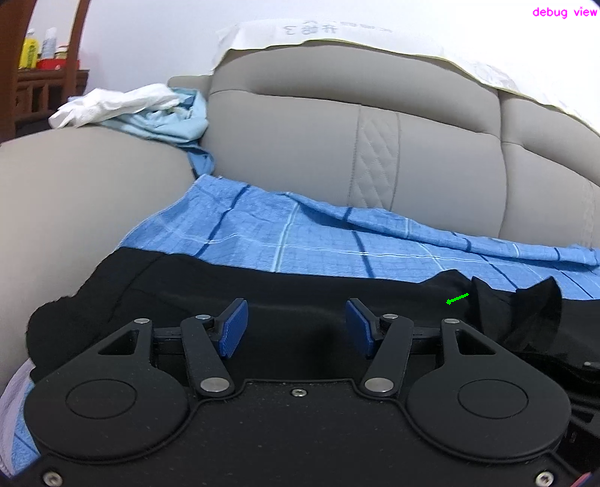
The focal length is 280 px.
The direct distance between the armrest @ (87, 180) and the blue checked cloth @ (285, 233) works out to 11.3 in.
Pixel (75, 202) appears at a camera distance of 9.7 in.
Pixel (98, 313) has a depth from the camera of 6.4 in.
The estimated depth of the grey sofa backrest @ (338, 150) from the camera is 19.1 in.
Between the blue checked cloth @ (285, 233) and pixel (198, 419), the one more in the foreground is pixel (198, 419).
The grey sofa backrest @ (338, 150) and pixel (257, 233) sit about 8.9 in from each other.
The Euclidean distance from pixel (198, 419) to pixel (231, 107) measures 23.0 in.
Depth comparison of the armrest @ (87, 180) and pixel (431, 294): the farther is the armrest @ (87, 180).
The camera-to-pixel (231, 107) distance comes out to 20.6 in.
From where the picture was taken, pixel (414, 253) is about 14.6 in away.
